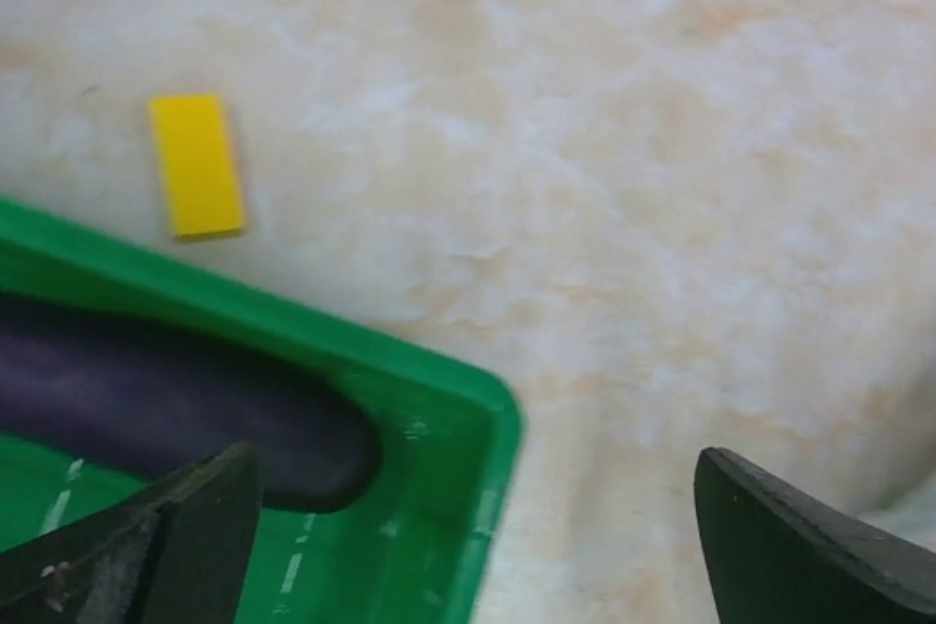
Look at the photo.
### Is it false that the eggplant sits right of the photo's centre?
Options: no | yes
yes

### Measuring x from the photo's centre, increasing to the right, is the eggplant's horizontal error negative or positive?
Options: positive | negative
negative

